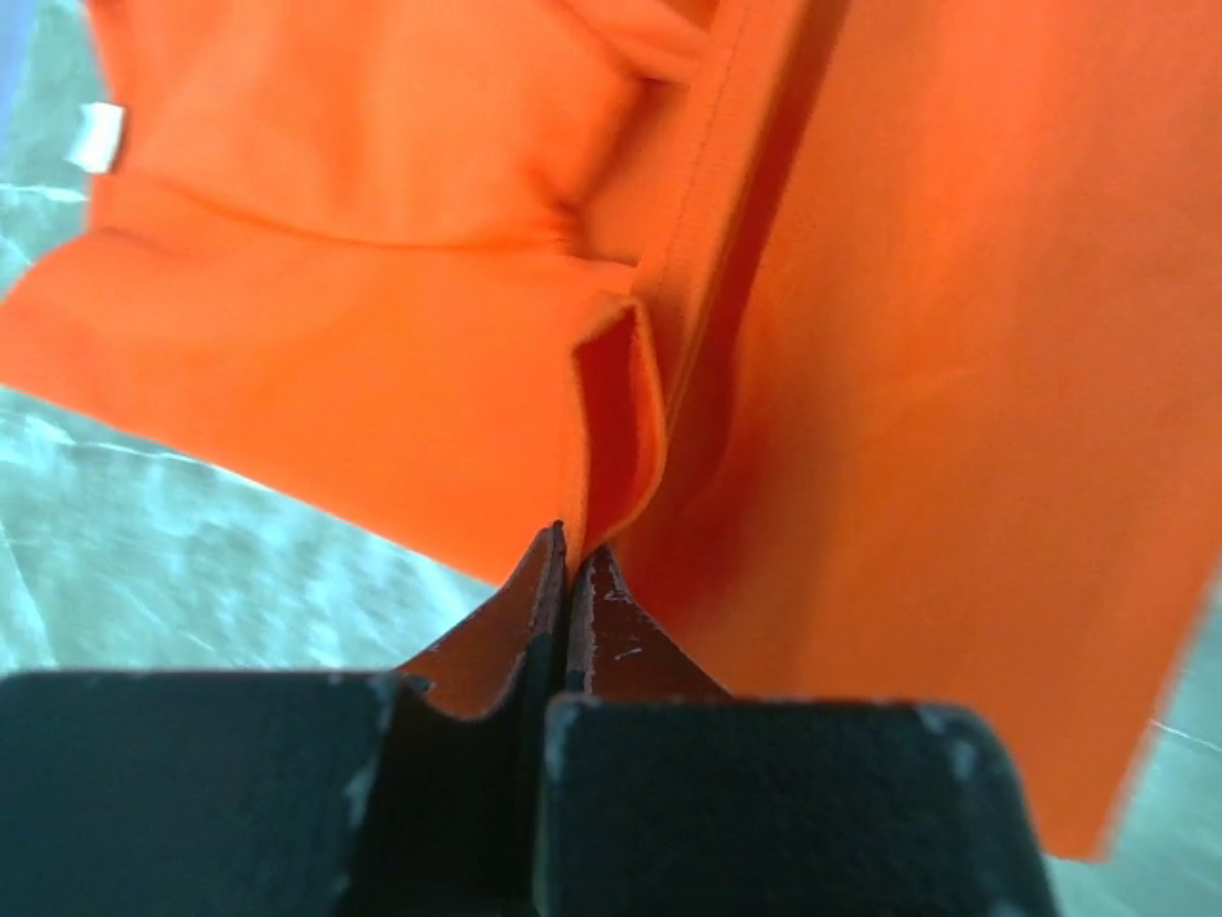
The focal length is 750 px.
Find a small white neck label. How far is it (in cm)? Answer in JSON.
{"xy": [96, 132], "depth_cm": 29.4}
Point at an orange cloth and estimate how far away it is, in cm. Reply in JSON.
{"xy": [382, 268], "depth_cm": 23.2}
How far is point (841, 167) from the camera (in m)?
0.168
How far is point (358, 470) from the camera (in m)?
0.231
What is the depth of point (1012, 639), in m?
0.166
